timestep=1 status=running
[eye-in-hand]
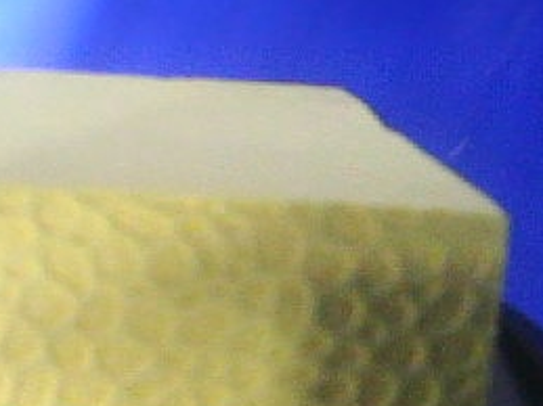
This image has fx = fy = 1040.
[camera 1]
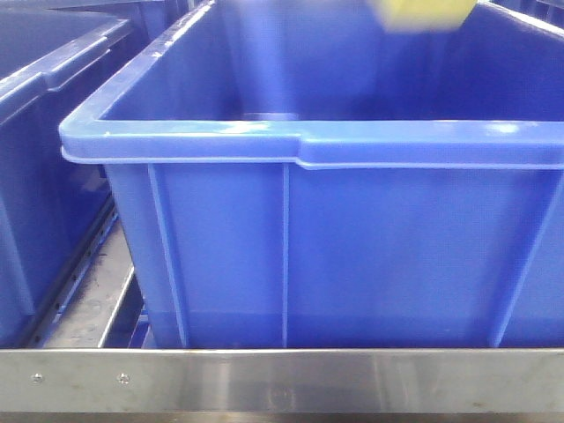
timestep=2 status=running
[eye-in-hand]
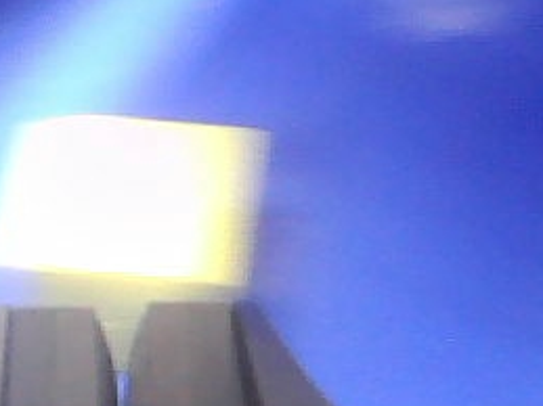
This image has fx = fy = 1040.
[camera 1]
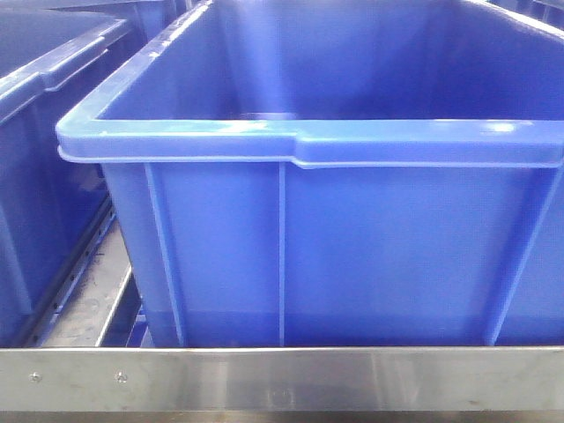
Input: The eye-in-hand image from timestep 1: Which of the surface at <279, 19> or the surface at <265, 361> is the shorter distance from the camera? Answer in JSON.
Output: {"result": "surface at <265, 361>"}
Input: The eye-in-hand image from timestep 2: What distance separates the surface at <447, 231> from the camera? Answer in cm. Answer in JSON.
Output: {"result_cm": 37.3}
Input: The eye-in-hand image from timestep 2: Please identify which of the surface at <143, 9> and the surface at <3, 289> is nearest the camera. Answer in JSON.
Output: {"result": "surface at <3, 289>"}
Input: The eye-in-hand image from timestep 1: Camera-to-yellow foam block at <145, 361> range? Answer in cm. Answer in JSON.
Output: {"result_cm": 8.1}
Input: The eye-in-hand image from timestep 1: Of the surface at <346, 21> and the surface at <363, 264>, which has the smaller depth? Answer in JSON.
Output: {"result": "surface at <363, 264>"}
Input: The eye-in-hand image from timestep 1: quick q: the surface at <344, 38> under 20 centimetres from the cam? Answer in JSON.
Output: {"result": false}
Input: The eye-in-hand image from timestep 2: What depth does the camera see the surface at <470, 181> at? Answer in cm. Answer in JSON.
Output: {"result_cm": 38.5}
